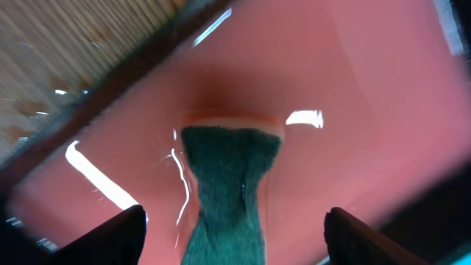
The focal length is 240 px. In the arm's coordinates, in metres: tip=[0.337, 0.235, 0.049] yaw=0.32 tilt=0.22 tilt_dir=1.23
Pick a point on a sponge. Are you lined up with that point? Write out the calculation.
Sponge: at (231, 153)
Going straight down, the gripper lands at: (228, 191)
Offset right in the image ~ 0.002 m
Offset up in the image ~ 0.018 m
Image right, in the arm's axes = (cos(yaw), sin(yaw)) = (cos(0.32), sin(0.32)) = (0.949, 0.315)
Image up, in the arm's axes = (-sin(yaw), cos(yaw)) = (-0.315, 0.949)
Move = offset right * image right + offset up * image up = 0.002 * (0.949, 0.315) + 0.018 * (-0.315, 0.949) = (-0.004, 0.018) m
Goal = tip + move = (0.337, 0.235) + (-0.004, 0.018) = (0.333, 0.253) m
Length of the move = sqrt((-0.004)**2 + 0.018**2) = 0.018 m
Lined up (within 0.02 m)? 0.018 < 0.02, so yes
